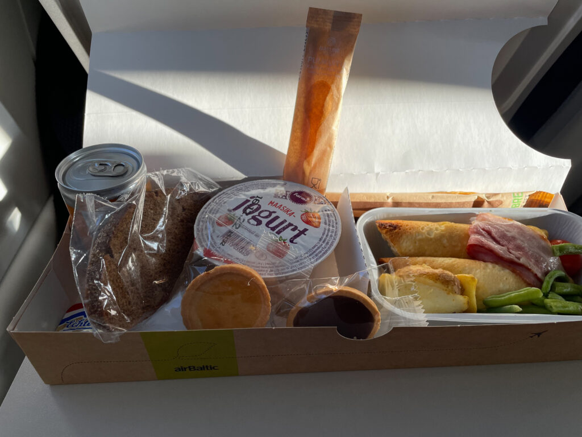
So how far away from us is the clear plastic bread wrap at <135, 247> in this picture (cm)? 36.6 centimetres
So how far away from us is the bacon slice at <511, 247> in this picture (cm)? 39.2 centimetres
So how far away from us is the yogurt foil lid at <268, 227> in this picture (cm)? 39.7 centimetres
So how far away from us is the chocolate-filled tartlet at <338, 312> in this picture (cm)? 34.1 centimetres
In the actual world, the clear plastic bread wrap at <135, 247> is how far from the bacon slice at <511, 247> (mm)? 232 millimetres
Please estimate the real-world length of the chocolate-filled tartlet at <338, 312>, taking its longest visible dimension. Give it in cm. 4.7 centimetres
